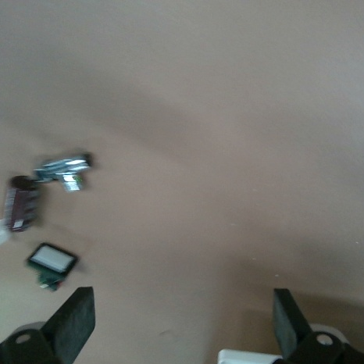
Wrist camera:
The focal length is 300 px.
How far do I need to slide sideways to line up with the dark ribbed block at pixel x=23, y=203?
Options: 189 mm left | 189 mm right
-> 189 mm left
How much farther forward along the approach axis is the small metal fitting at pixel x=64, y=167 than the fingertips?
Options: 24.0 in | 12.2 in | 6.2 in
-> 6.2 in
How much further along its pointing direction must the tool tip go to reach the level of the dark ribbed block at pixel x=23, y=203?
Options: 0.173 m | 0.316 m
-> 0.173 m
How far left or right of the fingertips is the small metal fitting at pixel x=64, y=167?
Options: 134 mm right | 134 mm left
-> 134 mm left
